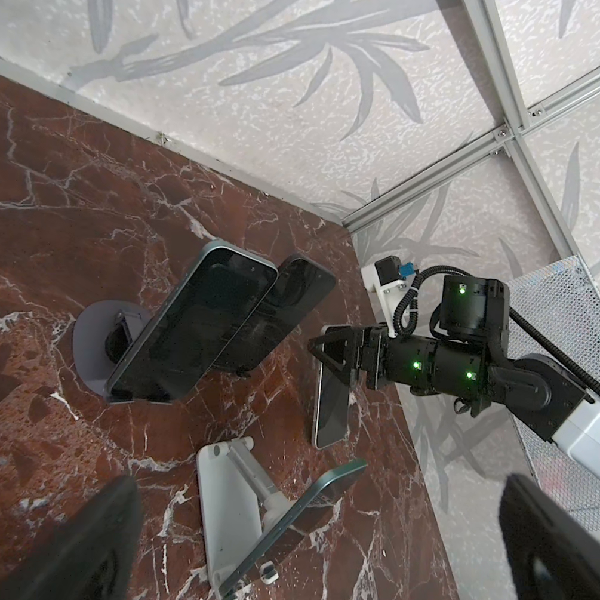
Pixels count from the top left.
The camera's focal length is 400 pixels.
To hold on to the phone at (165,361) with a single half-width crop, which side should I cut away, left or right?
Right
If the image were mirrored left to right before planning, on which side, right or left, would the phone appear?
Right
